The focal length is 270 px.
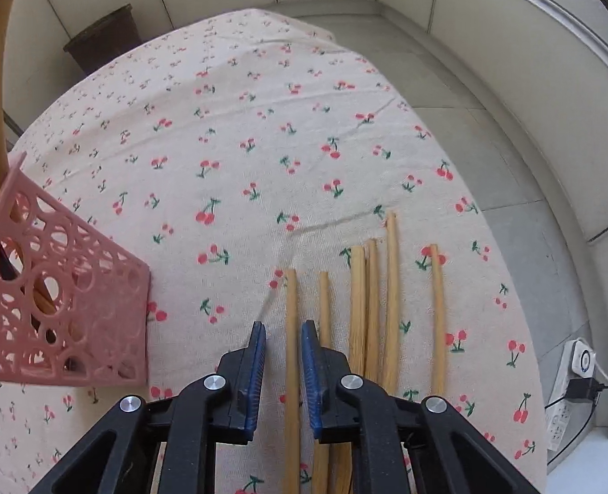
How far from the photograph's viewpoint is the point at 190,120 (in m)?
0.186

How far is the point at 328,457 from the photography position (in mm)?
96

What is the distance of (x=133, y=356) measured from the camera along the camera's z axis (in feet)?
0.354

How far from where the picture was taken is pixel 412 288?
0.129 m

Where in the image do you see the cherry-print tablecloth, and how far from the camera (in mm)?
[241,129], 177 mm

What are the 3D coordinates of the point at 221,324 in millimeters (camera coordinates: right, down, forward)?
(-40, 37, 126)

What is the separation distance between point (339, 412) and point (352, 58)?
11.02 inches

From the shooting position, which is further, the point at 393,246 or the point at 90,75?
the point at 90,75

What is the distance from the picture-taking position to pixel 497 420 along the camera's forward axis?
0.313ft

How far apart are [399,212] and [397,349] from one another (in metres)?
0.073

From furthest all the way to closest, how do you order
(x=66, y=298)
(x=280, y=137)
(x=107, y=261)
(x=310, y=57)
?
(x=310, y=57)
(x=280, y=137)
(x=107, y=261)
(x=66, y=298)

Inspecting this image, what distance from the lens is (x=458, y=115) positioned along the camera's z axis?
1.791 feet

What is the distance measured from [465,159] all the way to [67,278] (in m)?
0.628

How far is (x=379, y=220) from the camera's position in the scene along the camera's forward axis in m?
0.144

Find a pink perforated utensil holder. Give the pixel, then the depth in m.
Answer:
[54, 302], 0.066 m

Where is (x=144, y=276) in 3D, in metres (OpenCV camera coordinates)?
(-0.086, 0.015, 0.131)

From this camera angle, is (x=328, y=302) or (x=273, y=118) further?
(x=273, y=118)

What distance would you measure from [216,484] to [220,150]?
0.199m

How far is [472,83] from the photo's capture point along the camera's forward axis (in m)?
0.555
